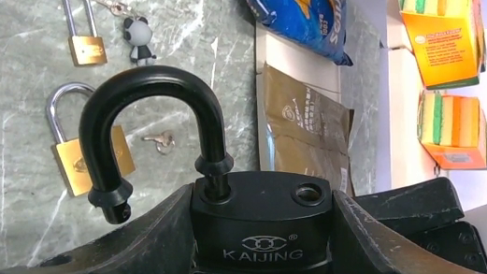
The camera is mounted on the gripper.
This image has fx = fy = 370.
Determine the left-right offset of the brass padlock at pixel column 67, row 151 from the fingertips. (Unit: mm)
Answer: left: 188
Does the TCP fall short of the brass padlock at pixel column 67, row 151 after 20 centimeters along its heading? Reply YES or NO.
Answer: NO
